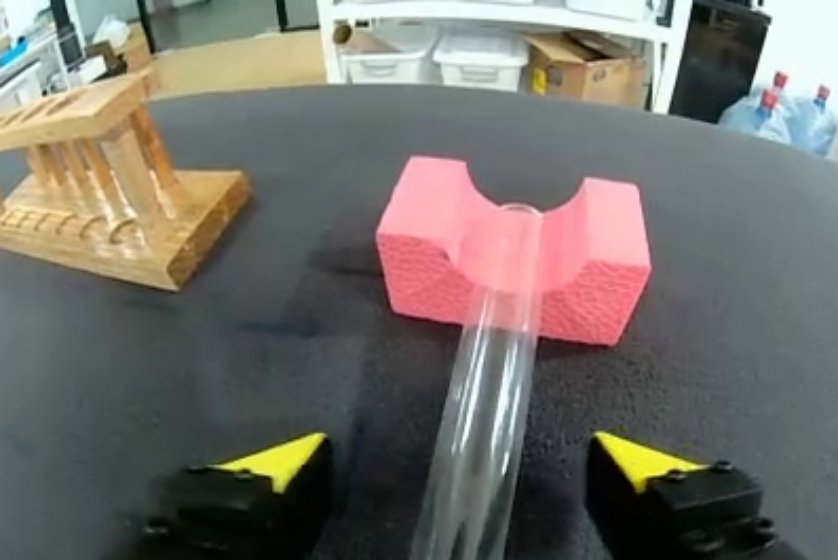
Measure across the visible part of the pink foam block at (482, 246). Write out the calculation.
Real span ≈ 8.0 cm
Edge pixels: (376, 232), (650, 269)
Apparent span = √((650 - 376)² + (269 - 232)²) = 276 px
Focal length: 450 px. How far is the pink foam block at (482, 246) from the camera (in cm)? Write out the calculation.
Depth = focal length · real span / apparent span = 450 · 8.0 / 276 = 13.0 cm
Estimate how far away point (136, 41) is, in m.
2.614
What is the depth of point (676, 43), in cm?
115.3
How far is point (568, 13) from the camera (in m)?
1.134
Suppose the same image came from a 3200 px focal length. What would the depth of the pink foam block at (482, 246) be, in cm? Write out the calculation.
Depth = focal length · real span / apparent span = 3200 · 8.0 / 276 = 92.8 cm
